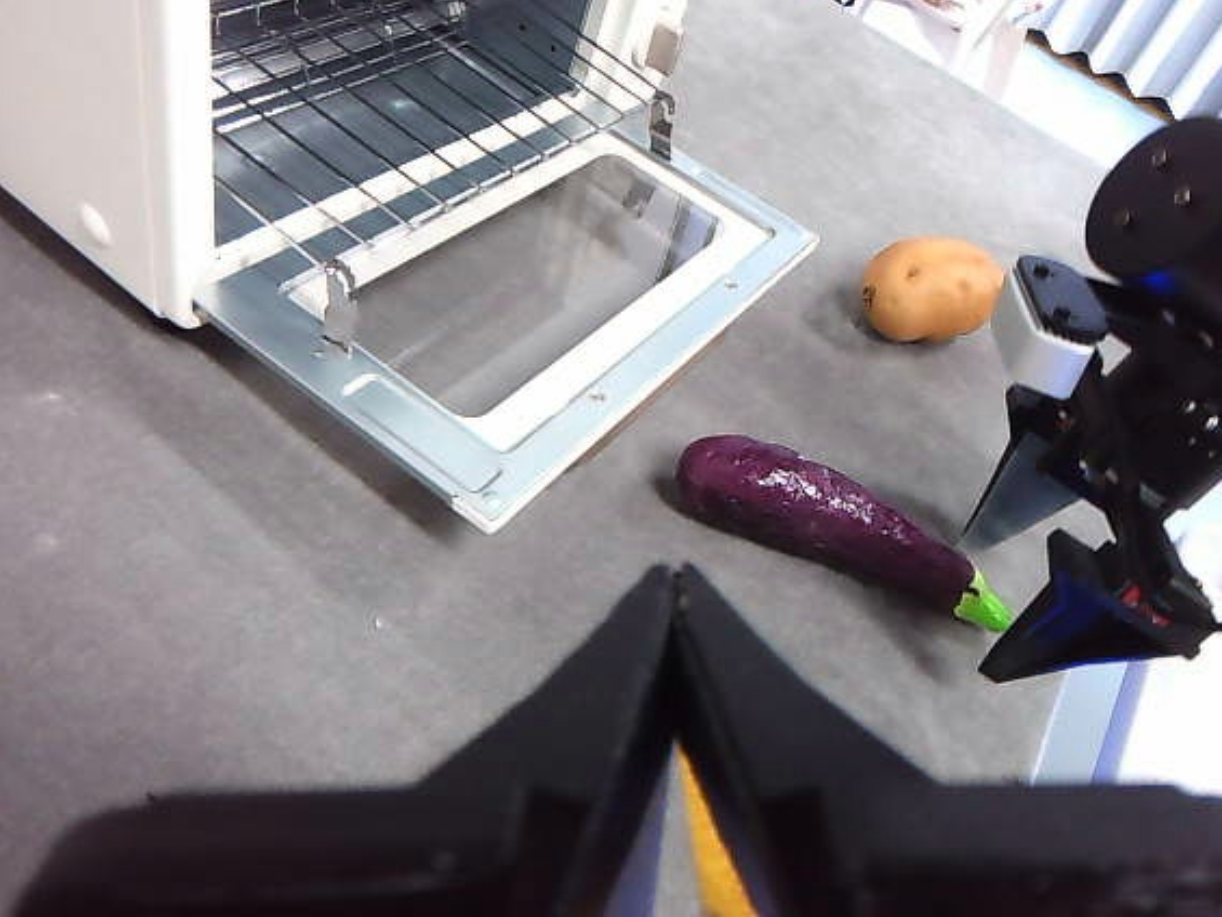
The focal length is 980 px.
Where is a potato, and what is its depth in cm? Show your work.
Location: (931, 288)
Edges: (934, 238), (934, 340)
Span in pixels = 340 - 238 = 102 px
Physical span ≈ 6.0 cm
Distance = focal length × physical span / span in pixels = 980 × 6.0 / 102 = 57.6 cm
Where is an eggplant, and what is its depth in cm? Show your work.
Location: (745, 485)
Edges: (680, 460), (981, 574)
Span in pixels = √((981 - 680)² + (574 - 460)²) = 322 px
Physical span ≈ 14.9 cm
Distance = focal length × physical span / span in pixels = 980 × 14.9 / 322 = 45.3 cm
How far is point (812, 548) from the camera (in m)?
0.454
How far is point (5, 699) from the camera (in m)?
0.319
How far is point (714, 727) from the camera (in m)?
0.088
